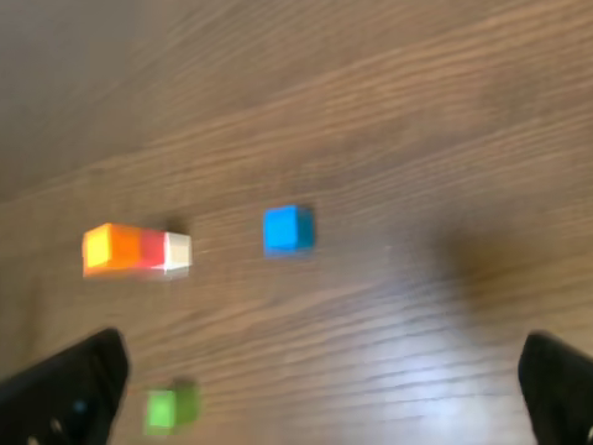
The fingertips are 17.0 centimetres off the table.
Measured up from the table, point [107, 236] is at 7.5 centimetres.
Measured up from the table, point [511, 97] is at 0.0 centimetres.
